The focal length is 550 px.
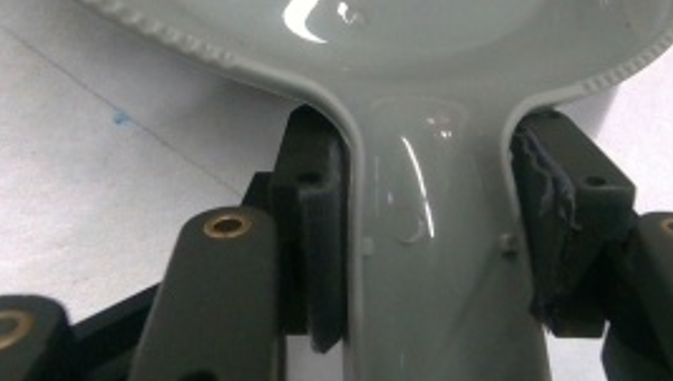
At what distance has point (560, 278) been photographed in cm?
7.9

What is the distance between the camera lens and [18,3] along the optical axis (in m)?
0.113

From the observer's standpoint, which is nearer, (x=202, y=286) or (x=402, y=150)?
(x=202, y=286)

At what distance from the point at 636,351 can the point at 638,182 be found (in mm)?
82

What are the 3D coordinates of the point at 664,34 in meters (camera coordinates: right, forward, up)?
(0.068, 0.108, 0.033)

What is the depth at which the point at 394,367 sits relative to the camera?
0.079m

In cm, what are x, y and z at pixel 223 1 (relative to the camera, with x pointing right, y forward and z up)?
(-2.2, 11.3, 3.8)

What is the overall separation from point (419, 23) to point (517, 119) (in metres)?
0.041

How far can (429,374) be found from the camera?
7.8 centimetres

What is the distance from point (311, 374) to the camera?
11.0 cm

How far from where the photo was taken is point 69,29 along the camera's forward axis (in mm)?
114

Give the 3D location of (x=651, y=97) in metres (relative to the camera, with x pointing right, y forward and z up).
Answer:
(0.088, 0.146, 0.026)

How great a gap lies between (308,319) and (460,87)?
0.177ft

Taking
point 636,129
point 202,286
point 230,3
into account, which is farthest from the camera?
point 636,129

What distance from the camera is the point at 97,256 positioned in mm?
106

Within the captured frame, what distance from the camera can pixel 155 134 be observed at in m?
0.113

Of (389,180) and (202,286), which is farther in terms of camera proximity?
(389,180)

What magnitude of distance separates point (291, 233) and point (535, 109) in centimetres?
5.1

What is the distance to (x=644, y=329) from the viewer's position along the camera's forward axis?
0.224 ft

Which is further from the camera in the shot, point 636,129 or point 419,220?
point 636,129

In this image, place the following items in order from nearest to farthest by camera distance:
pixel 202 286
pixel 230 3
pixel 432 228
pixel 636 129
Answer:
1. pixel 202 286
2. pixel 432 228
3. pixel 230 3
4. pixel 636 129

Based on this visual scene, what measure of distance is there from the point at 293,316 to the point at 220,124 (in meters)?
0.050
